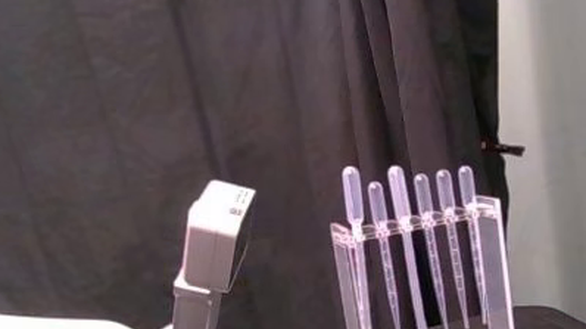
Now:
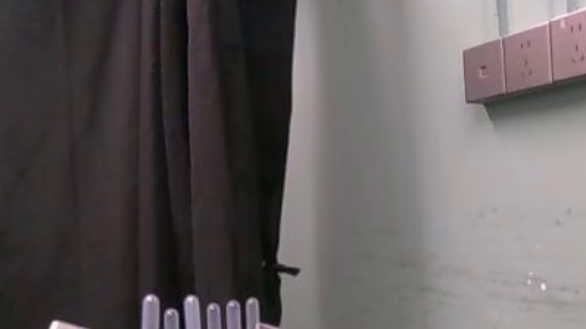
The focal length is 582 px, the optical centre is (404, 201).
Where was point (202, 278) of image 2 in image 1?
[416, 159]
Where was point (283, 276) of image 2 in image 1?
[507, 157]
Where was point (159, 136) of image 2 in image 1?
[359, 16]
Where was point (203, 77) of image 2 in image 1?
out of view
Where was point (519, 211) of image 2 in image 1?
out of view
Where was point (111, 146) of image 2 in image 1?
[317, 38]
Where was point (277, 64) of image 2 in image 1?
out of view
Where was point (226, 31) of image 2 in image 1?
out of view
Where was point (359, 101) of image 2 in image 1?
out of view
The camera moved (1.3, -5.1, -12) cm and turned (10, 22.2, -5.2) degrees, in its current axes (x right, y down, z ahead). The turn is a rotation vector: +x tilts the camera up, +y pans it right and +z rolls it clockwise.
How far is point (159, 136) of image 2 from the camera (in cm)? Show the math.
Same point in image 1: (359, 16)
Lens distortion: small
Corrected for the turn = (359, 16) rotated by (-10, -22.2, 5.2) degrees = (134, 96)
Parallax in y = 96 - 136 = -40 px
Pixels from centre = 96 - 201 = -105 px
Depth = (focal length × move down - pixels from centre × move ahead) / parallax = (582 × (-5.1) - (-105) × (-12)) / (-40) = (-2968.2 - 1260) / (-40) = -4228.2 / (-40) = 105.7 cm
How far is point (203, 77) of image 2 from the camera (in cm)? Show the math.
Same point in image 1: out of view, so can't triangulate
Depth ≈ 98.6 cm
